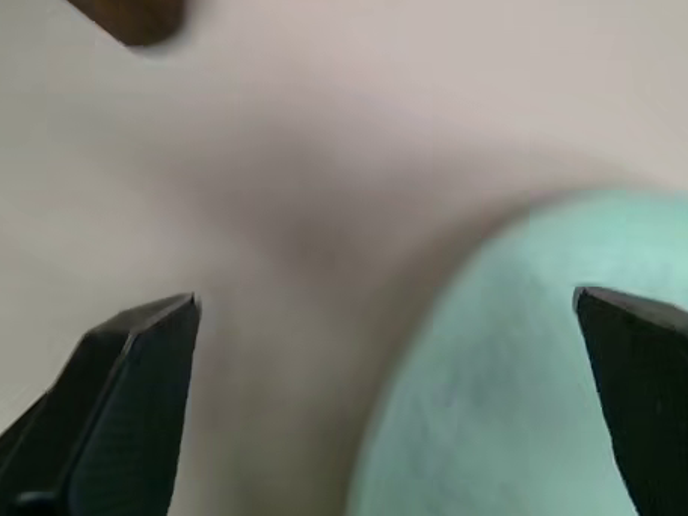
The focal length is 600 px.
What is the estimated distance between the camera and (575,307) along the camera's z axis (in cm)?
11.0

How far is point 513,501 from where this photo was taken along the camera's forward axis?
12.6 cm

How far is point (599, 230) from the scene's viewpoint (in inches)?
6.47

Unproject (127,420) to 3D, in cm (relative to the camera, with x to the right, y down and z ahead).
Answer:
(-2.5, 1.9, 6.8)

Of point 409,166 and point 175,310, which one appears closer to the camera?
point 175,310

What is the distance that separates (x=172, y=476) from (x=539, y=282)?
0.10 metres

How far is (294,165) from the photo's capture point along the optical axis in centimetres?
15.2

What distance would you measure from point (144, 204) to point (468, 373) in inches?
3.29

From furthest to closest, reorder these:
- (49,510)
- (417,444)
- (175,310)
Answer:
(417,444), (175,310), (49,510)

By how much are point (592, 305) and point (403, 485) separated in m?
0.05

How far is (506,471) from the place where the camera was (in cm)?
12.8

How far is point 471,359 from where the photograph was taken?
13.6 cm

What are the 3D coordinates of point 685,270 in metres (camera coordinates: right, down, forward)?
(0.097, 0.004, 0.170)

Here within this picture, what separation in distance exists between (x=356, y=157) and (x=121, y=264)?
0.214ft

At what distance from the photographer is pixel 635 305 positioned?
8.9 cm

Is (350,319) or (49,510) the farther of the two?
(350,319)

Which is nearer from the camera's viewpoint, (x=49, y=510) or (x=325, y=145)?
(x=49, y=510)

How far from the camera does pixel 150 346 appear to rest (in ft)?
0.25

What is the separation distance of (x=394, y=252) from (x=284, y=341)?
0.119 feet

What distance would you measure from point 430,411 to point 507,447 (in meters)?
0.02

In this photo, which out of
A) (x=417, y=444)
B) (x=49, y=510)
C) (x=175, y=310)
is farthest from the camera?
(x=417, y=444)

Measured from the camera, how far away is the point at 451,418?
130 millimetres

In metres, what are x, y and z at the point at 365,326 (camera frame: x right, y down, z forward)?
(0.005, 0.016, 0.136)
